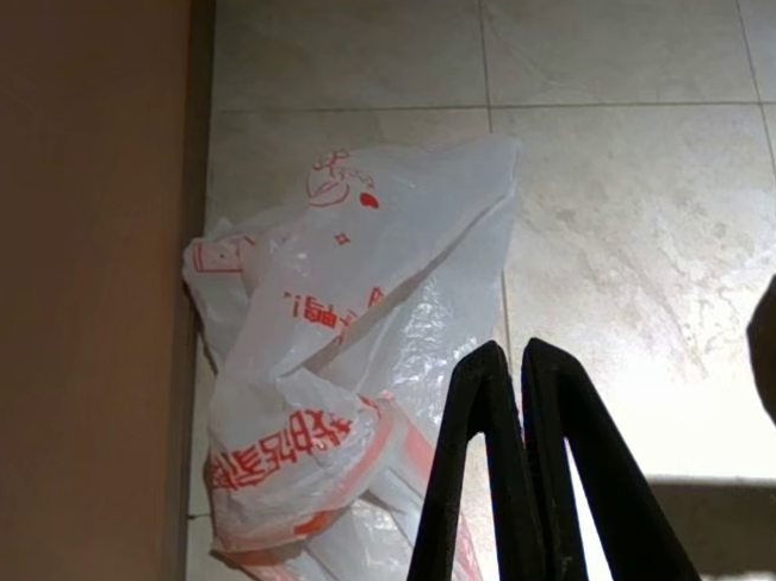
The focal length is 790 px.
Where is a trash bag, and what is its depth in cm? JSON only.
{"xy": [342, 286], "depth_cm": 55.8}
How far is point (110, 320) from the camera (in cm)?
56.7
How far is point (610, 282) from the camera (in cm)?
87.3
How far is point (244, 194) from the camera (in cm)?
88.6
